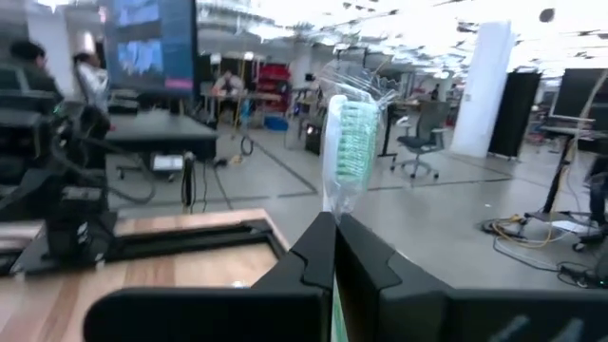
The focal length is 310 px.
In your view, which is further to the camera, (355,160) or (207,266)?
(207,266)

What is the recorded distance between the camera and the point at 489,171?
4.965 metres

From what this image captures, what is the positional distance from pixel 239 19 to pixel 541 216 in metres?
5.063

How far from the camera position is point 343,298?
0.290 ft

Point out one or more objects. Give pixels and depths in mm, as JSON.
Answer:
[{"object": "large screen", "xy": [147, 38], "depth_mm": 952}, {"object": "wrapped toothbrush", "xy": [347, 151], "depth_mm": 102}, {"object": "white pillar", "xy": [480, 85], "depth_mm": 5042}, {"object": "office chair", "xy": [416, 151], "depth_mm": 4208}, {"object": "wooden table", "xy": [142, 271], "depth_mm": 544}]

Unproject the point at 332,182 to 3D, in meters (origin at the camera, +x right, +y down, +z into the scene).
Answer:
(0.010, 0.004, 0.104)

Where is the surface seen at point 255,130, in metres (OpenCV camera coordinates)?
(-0.970, -0.810, 6.060)

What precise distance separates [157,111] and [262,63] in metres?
4.425

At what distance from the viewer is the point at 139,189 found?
9.589 ft

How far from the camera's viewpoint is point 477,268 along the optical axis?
7.374ft

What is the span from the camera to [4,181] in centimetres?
34.6

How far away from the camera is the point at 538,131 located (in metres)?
5.929

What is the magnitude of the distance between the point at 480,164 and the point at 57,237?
5885 mm

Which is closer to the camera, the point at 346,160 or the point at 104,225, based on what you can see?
the point at 346,160

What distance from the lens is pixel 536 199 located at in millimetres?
3875

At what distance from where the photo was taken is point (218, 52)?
207.77 inches

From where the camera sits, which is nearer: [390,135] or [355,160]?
[355,160]

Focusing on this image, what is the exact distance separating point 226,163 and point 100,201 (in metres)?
3.791
